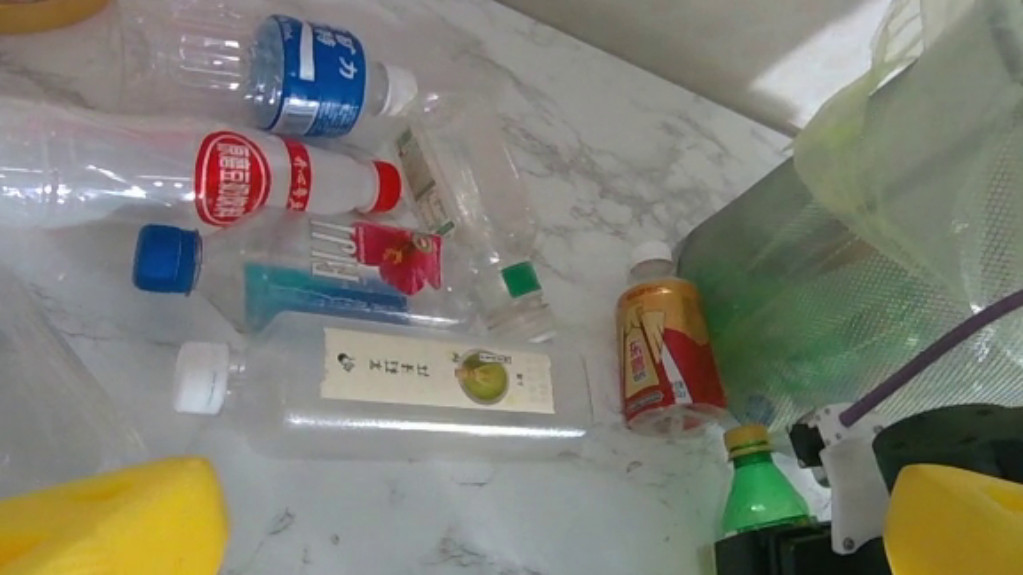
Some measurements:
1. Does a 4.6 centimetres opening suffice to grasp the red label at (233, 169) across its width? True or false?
True.
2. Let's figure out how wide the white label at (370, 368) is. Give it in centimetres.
3.2 centimetres.
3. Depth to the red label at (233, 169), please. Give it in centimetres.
32.7 centimetres.
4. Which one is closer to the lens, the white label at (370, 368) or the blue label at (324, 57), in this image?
The white label.
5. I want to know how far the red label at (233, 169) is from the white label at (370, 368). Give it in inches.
4.5 inches.
